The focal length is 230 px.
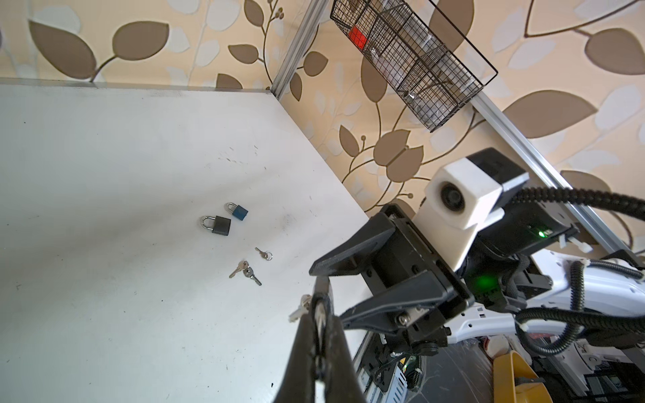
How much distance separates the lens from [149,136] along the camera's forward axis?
1.478 ft

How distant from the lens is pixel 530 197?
0.151 meters

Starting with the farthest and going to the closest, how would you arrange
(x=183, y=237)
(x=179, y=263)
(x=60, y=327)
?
(x=183, y=237) > (x=179, y=263) > (x=60, y=327)

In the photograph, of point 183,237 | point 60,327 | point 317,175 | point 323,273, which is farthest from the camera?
point 317,175

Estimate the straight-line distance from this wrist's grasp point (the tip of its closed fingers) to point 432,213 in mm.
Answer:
129

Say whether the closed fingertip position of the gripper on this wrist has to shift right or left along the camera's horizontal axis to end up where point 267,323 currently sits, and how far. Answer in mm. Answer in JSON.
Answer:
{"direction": "left", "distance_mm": 95}

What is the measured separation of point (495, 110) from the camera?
0.514m

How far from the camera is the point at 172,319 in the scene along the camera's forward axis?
321mm

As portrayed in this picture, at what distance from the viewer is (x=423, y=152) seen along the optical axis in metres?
0.659

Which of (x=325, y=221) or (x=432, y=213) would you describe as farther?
(x=325, y=221)

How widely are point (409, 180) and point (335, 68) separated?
1.357ft

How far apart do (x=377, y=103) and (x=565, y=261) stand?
1.828 feet

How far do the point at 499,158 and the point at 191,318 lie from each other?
0.408 m

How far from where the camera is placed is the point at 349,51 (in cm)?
68.9

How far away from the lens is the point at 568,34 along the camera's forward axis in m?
0.444

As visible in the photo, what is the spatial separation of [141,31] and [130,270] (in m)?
0.444

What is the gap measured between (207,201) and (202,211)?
2.3 centimetres

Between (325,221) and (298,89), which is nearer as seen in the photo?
(325,221)

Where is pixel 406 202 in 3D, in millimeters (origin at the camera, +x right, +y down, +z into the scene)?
(273, 3, 727)

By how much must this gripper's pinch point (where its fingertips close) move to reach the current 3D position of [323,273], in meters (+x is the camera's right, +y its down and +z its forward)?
(0.002, 0.001, 0.079)

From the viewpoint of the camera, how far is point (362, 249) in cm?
19.9

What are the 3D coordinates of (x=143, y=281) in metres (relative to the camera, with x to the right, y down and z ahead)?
(-0.259, 0.109, 0.325)

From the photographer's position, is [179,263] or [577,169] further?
[577,169]

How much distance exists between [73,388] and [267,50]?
0.784 metres

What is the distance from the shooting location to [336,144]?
2.649 ft

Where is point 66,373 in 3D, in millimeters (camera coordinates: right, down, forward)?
(-281, 177, 246)

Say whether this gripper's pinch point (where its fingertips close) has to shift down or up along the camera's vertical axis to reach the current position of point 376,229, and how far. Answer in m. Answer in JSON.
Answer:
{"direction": "up", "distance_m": 0.028}
